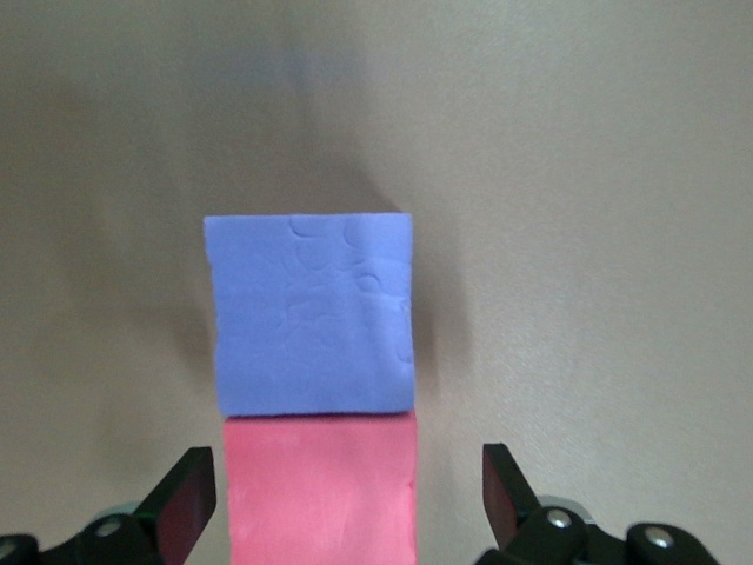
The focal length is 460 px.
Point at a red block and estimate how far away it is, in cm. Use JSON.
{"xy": [319, 499], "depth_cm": 13.7}
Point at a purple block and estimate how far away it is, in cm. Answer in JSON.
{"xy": [312, 316], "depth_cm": 13.2}
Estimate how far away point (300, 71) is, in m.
0.180
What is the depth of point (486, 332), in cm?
19.0
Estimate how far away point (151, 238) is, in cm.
19.0
